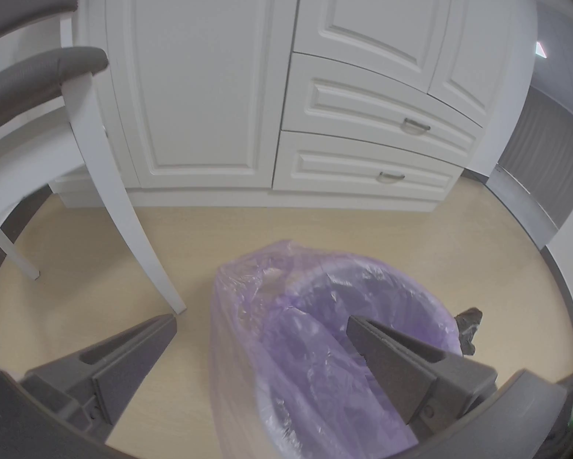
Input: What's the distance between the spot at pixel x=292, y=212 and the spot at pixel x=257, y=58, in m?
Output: About 0.447 m
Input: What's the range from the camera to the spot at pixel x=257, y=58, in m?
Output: About 0.305 m
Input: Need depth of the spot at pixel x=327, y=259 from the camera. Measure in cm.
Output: About 21.5 cm
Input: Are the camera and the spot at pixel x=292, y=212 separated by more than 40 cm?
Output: Yes
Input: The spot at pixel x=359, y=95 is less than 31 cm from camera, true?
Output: No
